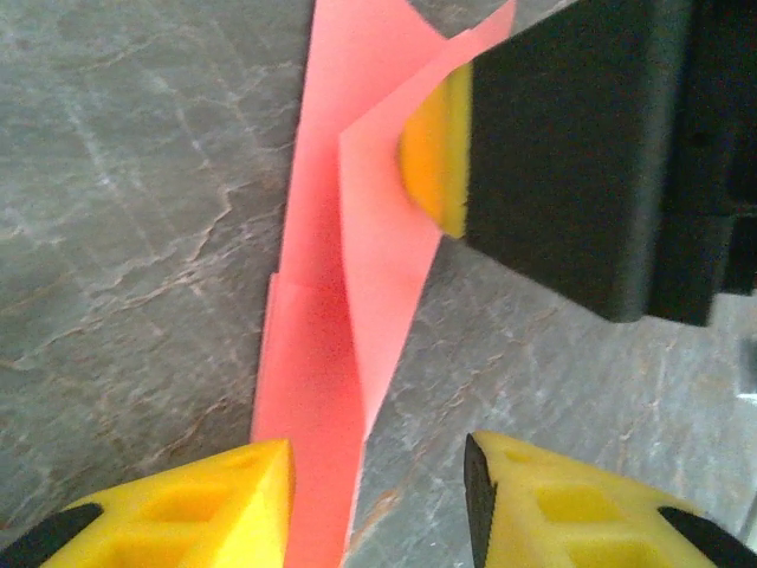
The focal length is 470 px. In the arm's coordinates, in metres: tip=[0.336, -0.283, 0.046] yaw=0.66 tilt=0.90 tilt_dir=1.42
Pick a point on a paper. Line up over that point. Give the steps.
Paper: pixel (314, 343)
Going straight down, the gripper lands at: (295, 435)
Offset right in the picture ≈ 0.006 m
Offset up in the picture ≈ 0.024 m
Picture right, in the arm's axes = (cos(yaw), sin(yaw)) = (cos(0.66), sin(0.66)) = (0.790, 0.613)
Picture up, in the arm's axes = (-sin(yaw), cos(yaw)) = (-0.613, 0.790)
Move = offset right * picture right + offset up * picture up = 0.006 * (0.790, 0.613) + 0.024 * (-0.613, 0.790) = (-0.010, 0.023) m
Target = tip + move = (0.336, -0.283) + (-0.010, 0.023) = (0.326, -0.260) m
Distance to move = sqrt((-0.010)^2 + 0.023^2) = 0.025 m
Lined up before moving (within 0.02 m)? 0.025 >= 0.02, so no
